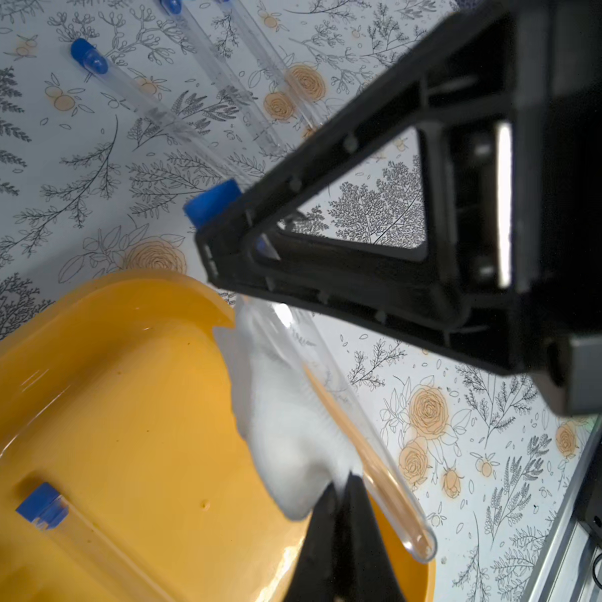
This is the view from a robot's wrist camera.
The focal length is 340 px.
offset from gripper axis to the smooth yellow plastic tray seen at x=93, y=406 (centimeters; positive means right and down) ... -15, 6
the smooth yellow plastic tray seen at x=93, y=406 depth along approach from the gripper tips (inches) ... 4
